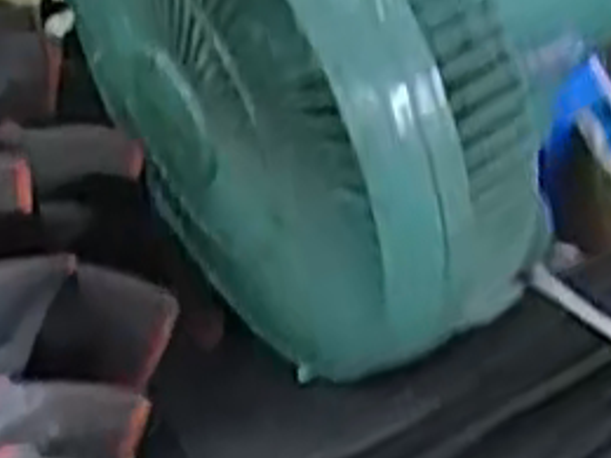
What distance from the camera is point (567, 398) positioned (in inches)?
19.28

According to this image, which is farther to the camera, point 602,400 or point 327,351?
point 327,351

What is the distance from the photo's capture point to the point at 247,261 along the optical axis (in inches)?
22.47

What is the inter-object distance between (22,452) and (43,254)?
7.7 centimetres

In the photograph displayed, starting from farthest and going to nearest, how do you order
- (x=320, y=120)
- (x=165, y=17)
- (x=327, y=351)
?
(x=327, y=351) > (x=165, y=17) > (x=320, y=120)

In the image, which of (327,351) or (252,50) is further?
(327,351)

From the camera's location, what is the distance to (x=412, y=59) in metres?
0.465

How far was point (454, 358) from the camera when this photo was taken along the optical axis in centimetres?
52.4

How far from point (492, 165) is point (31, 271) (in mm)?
194

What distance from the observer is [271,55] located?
0.487 meters

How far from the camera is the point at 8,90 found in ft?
2.287

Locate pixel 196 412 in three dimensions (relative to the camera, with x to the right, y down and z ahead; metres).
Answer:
(-0.043, 0.071, 0.570)

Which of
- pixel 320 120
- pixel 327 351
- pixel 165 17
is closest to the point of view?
pixel 320 120

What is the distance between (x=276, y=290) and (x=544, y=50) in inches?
5.59

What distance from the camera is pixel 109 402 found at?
548 millimetres

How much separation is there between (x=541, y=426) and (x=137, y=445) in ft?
0.537

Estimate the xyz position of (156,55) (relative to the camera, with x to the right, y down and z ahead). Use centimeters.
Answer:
(-5.4, -6.3, 52.2)

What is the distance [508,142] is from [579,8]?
0.138m

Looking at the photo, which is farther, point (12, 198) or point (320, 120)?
point (12, 198)

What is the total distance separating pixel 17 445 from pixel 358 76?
19.9 cm

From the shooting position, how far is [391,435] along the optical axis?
0.497 meters

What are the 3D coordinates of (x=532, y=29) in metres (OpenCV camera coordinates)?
(0.088, -0.077, 0.568)

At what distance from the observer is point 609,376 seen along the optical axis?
1.628 feet
